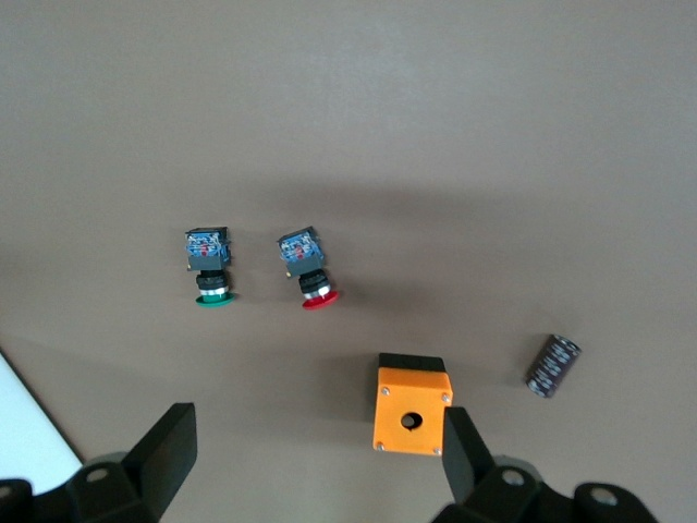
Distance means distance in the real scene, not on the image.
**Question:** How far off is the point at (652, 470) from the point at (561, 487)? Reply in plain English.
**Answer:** About 10.5 cm.

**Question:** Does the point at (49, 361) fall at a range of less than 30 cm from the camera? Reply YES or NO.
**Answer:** NO

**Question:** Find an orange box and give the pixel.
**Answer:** (412, 414)

